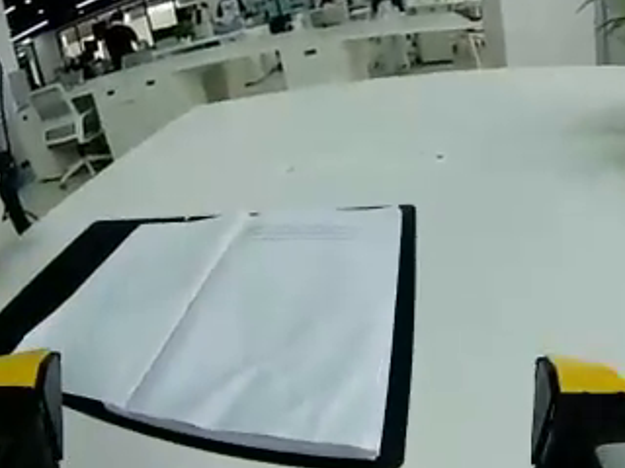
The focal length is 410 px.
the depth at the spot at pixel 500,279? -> About 13.4 inches.
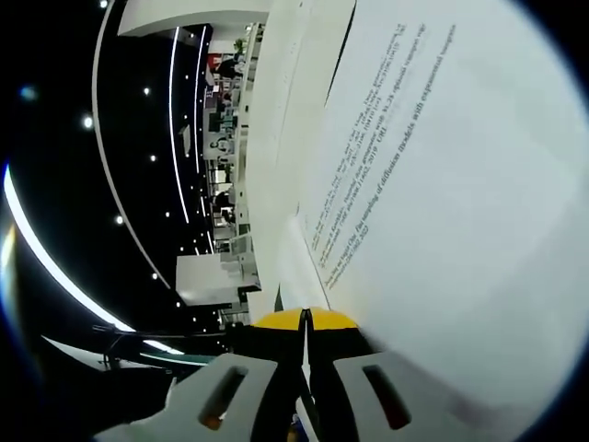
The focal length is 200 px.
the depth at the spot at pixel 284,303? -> About 10.4 inches.
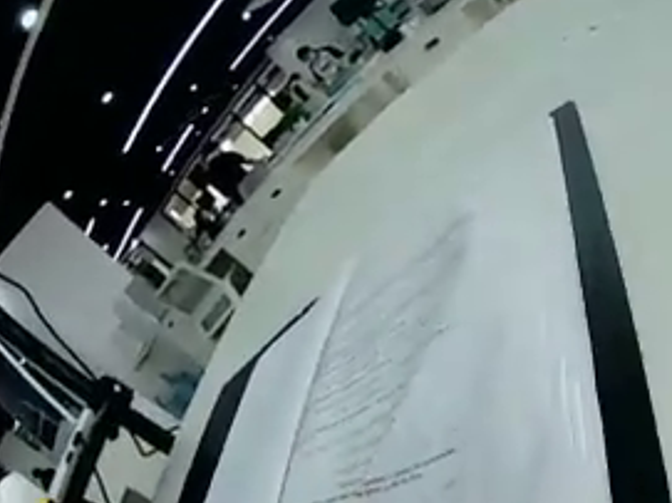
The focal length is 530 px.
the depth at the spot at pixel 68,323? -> About 161.9 inches.
